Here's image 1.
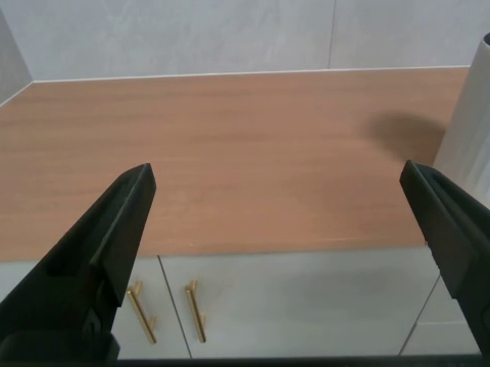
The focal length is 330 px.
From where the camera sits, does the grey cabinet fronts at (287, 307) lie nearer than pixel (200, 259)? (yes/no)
No.
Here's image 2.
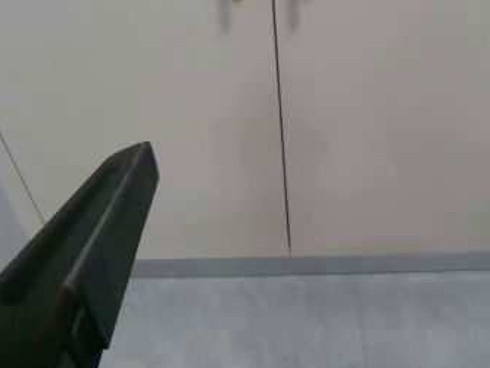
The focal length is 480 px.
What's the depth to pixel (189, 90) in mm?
644 mm.
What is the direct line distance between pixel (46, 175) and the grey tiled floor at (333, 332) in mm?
547 mm.
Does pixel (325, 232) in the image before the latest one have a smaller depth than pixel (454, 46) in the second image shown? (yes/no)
Yes.
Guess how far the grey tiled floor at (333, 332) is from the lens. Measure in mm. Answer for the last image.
851 mm.
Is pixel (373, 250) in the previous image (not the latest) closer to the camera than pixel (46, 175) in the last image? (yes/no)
Yes.
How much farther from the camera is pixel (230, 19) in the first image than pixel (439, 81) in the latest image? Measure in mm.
186 mm.
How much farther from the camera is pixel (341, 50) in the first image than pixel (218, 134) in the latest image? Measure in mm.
148 mm.
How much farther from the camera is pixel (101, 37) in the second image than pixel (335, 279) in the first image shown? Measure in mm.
147 mm.
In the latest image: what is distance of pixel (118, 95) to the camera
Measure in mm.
657 mm.
